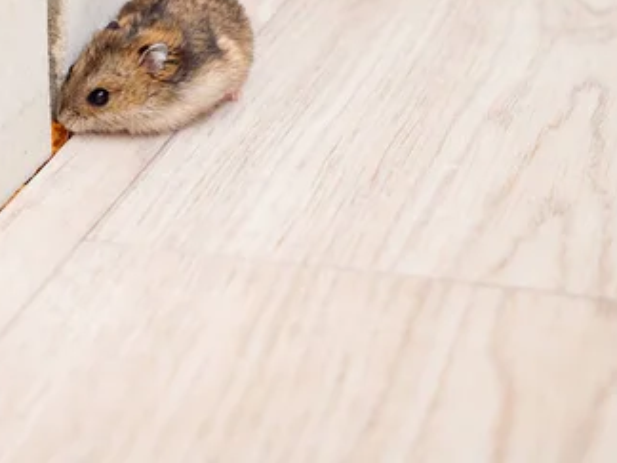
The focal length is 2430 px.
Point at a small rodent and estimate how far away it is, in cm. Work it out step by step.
Position in the image: (159, 63)
Edge pixels: (58, 117), (246, 18)
Apparent span = √((246 − 58)² + (117 − 18)²) = 212 px
Actual span ≈ 7.0 cm
Distance = focal length × actual span / apparent span = 2430 × 7.0 / 212 = 80.2 cm
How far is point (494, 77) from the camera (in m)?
0.828
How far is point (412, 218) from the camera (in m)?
0.728
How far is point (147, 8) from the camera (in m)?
0.819
